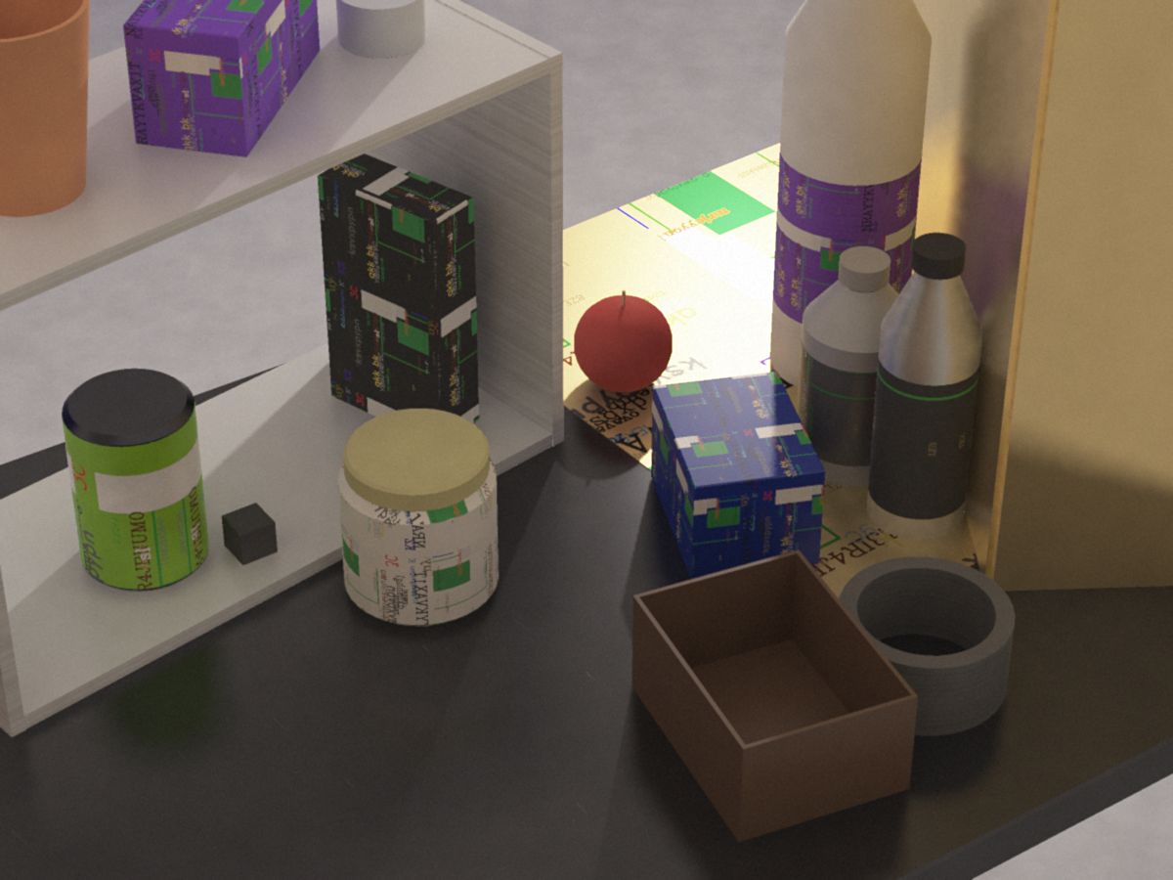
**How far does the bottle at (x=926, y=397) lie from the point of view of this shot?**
Approx. 155cm.

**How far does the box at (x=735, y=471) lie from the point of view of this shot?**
Approx. 155cm.

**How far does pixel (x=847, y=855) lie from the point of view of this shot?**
Approx. 139cm.

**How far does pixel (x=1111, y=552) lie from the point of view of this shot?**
Approx. 156cm.

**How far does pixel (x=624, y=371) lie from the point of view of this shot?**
Approx. 170cm.

